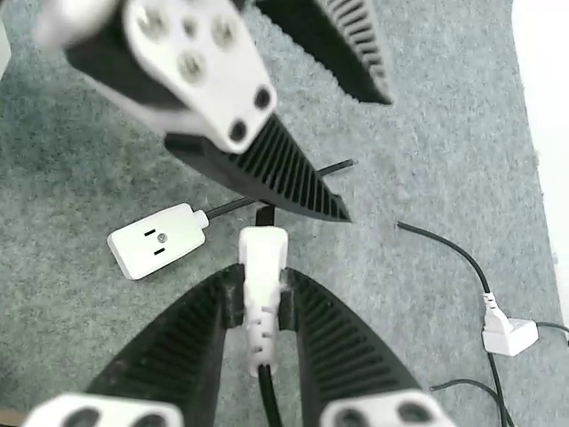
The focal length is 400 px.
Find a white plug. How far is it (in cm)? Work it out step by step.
Position in the image: (158, 239)
Edge pixels: (117, 260), (206, 215)
Apparent size = sqrt((206 - 117)^2 + (260 - 215)^2) = 100 px
Real size: about 5.8 cm
Distance = focal length * real size / apparent size = 400 * 5.8 / 100 = 23.2 cm
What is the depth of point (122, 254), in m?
0.217
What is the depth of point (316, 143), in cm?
31.3
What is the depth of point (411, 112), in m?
0.367
